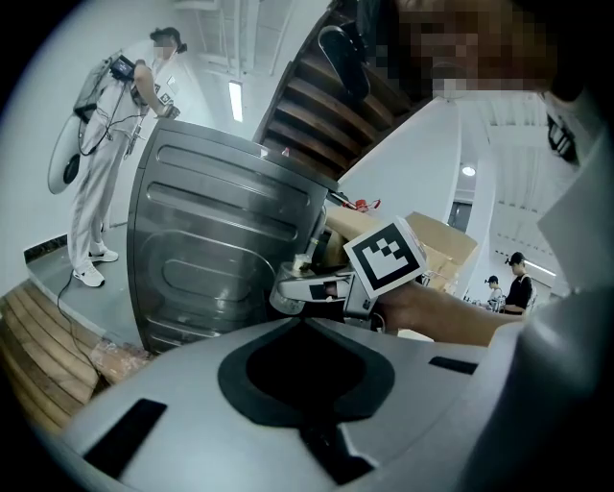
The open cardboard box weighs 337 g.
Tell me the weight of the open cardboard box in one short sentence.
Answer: The open cardboard box weighs 337 g.
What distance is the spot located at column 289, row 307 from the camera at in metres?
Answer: 0.230 meters
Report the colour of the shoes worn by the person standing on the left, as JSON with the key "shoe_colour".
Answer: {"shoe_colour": "white"}
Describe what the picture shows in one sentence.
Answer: A fisheye view of an indoor space shows a large ridged grey metal panel, a black-and-white square marker near an outstretched arm, a staircase, cardboard and several people.
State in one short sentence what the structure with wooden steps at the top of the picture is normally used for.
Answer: It is used for walking up or down between floors.
